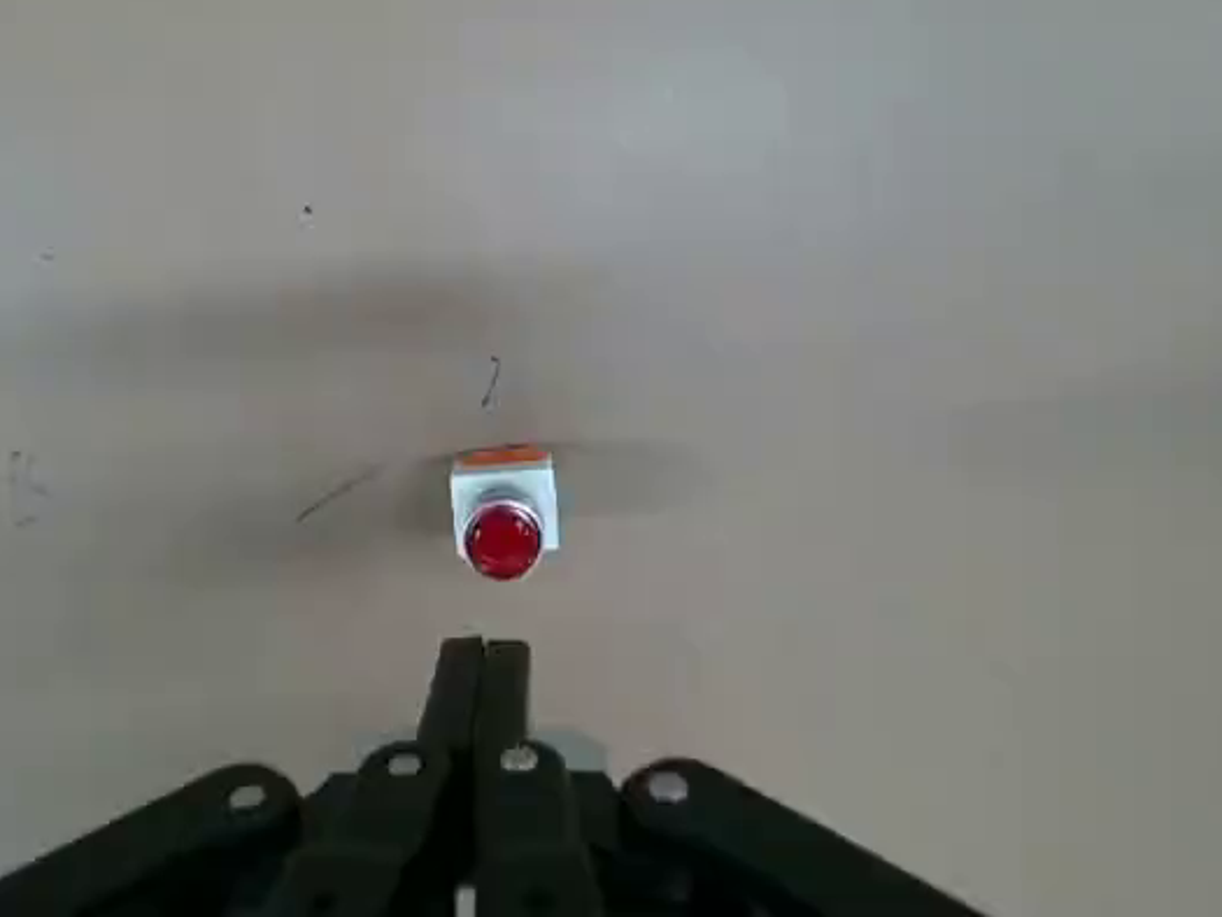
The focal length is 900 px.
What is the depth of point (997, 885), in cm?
39.3
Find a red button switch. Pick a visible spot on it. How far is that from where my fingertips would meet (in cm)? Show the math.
Where the fingertips would meet: pixel (491, 678), depth: about 15.6 cm
Red button switch: pixel (503, 538), depth: about 29.3 cm
Forward = object depth - fingertip depth = 29.3 - 15.6 = 13.7 cm
Right of the fingertips: about -0.3 cm
Down from the fingertips: about 0.3 cm
Total distance = sqrt(forward^2 + right^2 + down^2) = sqrt(13.7^2 + (-0.3)^2 + 0.3^2) = 13.7 cm
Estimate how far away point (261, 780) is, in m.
0.106
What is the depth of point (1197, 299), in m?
0.351
